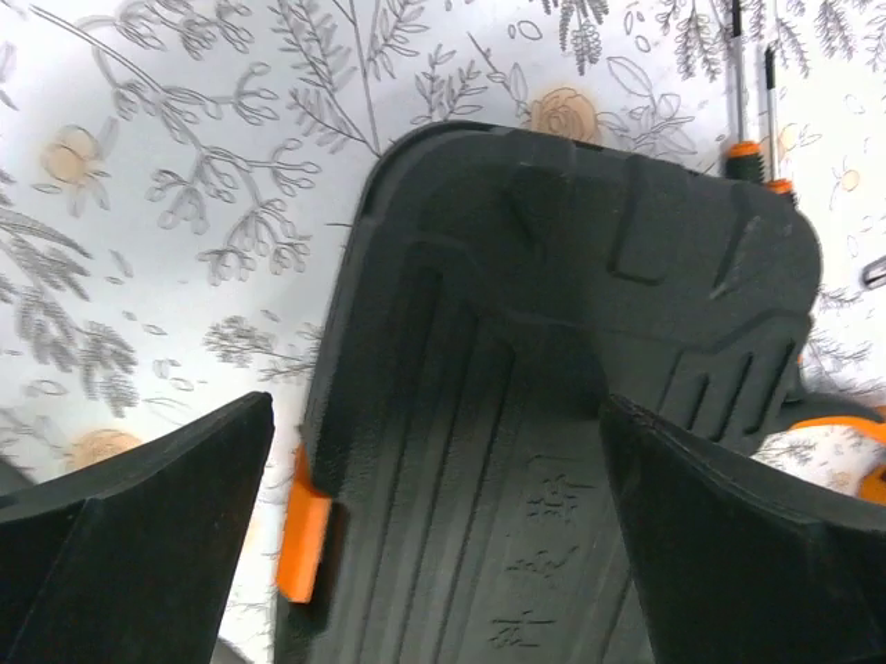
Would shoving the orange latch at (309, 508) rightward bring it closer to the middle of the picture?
Yes.
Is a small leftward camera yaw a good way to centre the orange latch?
Yes.
